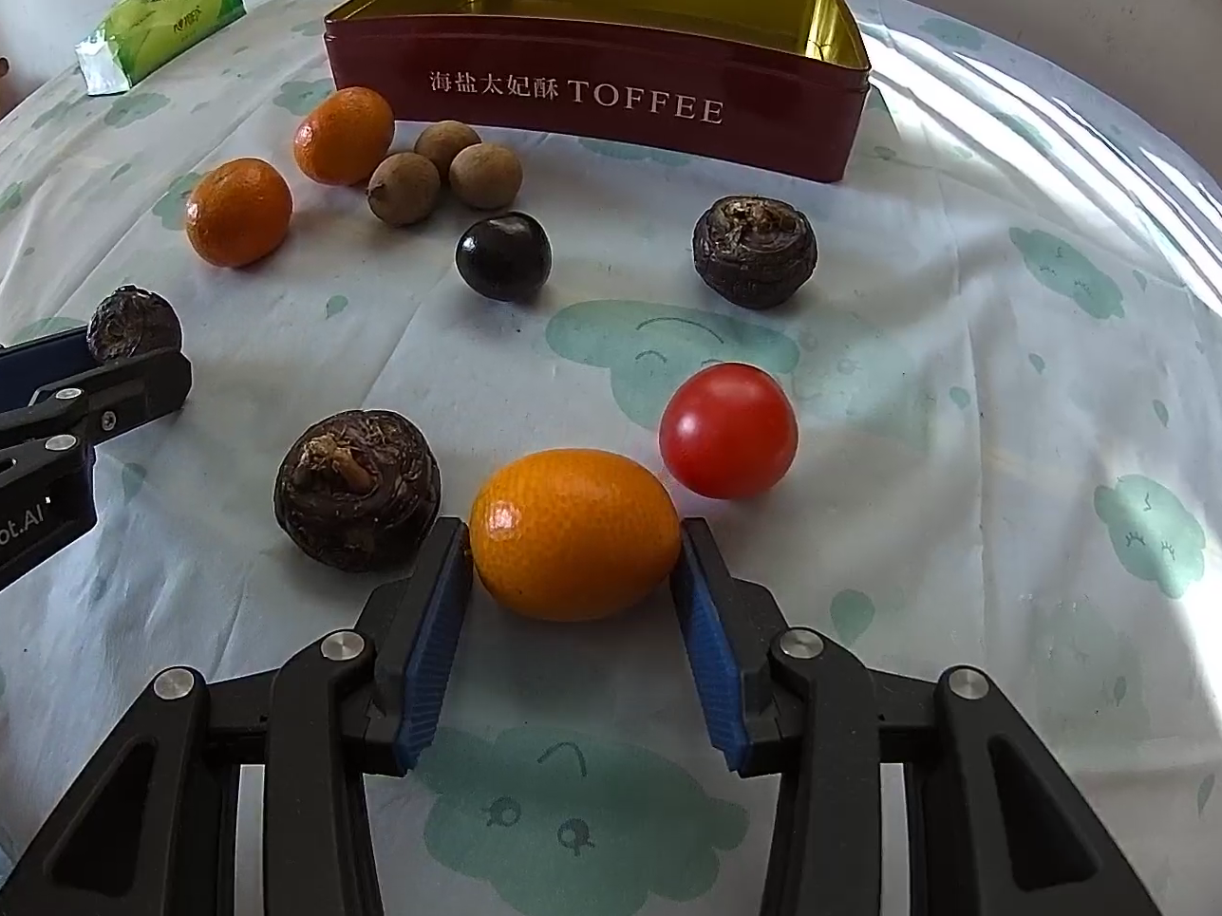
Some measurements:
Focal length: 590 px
How far does the camera sit from the red toffee tin at (739, 59) in mm? Reply in plain English. Answer: Roughly 181 millimeters.
will need to grip the cherry tomato at (727, 436), how wide is it
Use mm. Reply in plain English. Answer: My estimate is 30 millimeters.
Depth reading at the small orange at (242, 204) in mm? Reply in plain English. Answer: I'd say 167 millimeters.
What's the straight distance from the small orange at (242, 204) over to the cherry tomato at (727, 436) in mm? Reply in plain English. Answer: Around 167 millimeters.
